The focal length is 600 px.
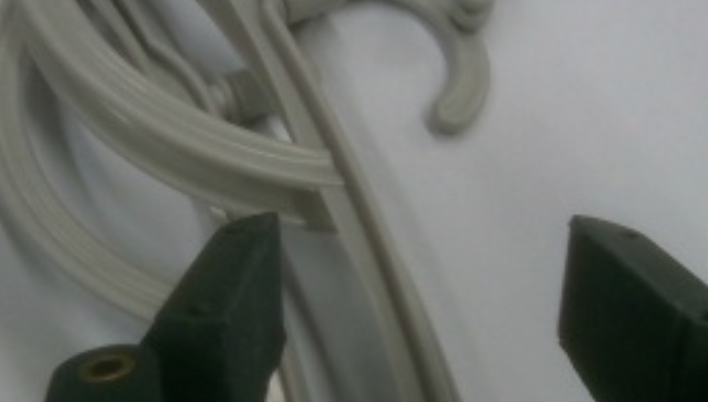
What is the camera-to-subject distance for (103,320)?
0.437 ft

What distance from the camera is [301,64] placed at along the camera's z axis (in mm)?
142

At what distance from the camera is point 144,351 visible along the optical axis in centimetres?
6.6

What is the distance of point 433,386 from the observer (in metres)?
0.13

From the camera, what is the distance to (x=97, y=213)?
143mm

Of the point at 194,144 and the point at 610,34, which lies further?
the point at 610,34

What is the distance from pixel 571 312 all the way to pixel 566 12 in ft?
0.44

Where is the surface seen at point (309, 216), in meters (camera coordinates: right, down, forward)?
(-0.010, 0.003, 0.131)

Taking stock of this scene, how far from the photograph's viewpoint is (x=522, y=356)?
0.15 m

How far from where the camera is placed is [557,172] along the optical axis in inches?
6.71

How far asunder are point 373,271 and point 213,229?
0.04m

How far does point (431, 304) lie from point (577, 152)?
6.7 cm

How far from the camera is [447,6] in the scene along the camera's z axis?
187 mm

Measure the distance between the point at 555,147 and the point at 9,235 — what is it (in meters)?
0.14

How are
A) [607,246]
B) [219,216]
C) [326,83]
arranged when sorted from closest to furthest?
[607,246]
[219,216]
[326,83]

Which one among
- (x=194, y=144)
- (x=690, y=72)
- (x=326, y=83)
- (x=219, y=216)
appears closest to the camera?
(x=194, y=144)

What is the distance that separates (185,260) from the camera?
0.14 metres

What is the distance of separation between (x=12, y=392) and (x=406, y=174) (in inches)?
4.10

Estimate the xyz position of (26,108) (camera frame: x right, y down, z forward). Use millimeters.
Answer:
(-79, -22, 147)

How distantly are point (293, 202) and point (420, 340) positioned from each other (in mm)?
42

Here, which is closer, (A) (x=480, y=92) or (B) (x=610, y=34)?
(A) (x=480, y=92)

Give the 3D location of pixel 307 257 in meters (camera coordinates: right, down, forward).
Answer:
(-0.011, 0.014, 0.147)

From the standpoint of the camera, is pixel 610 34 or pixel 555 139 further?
pixel 610 34
